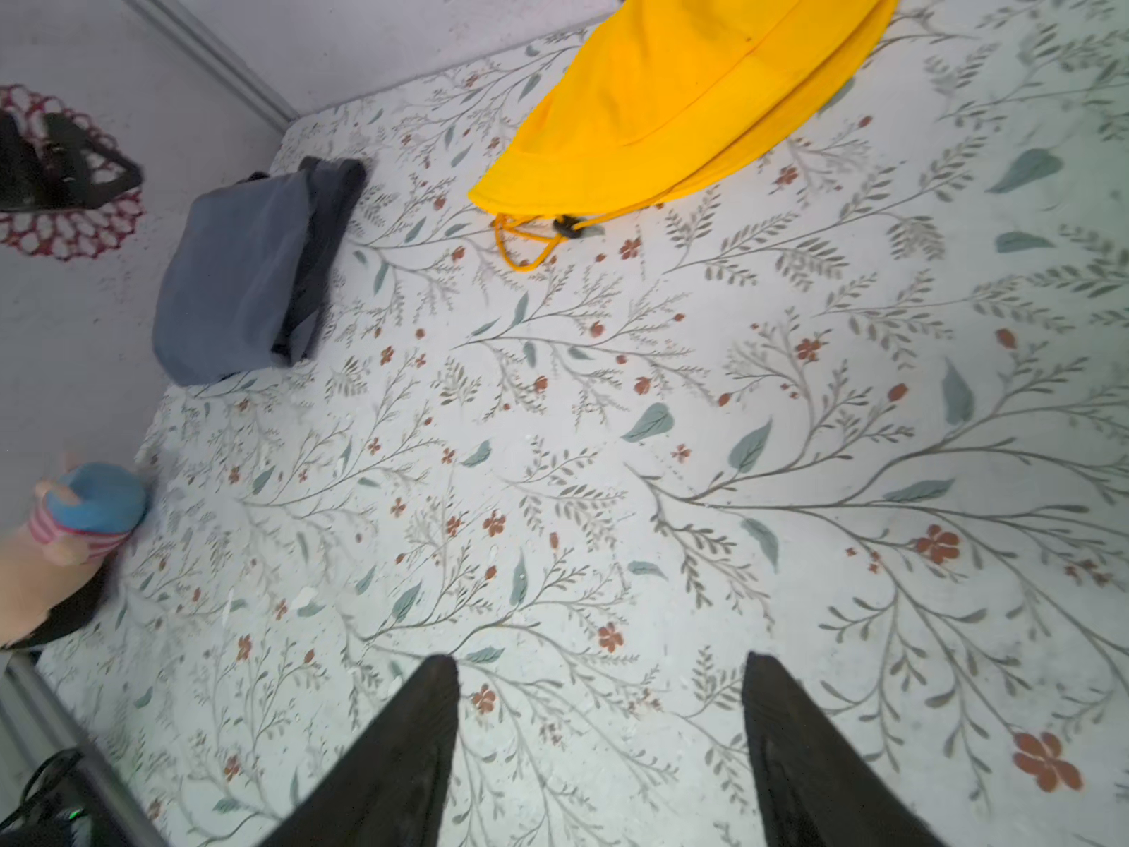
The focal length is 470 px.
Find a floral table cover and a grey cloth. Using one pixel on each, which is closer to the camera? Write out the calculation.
Floral table cover: pixel (867, 421), depth: about 23.6 cm
Grey cloth: pixel (246, 277), depth: about 50.2 cm
Comparison: 23.6 < 50.2
Closer: floral table cover
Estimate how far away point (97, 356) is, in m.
0.595
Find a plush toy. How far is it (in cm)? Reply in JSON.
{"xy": [44, 572], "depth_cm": 45.5}
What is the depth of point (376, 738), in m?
0.070
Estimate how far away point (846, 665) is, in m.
0.210
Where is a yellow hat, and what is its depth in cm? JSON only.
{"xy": [693, 80], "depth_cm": 33.9}
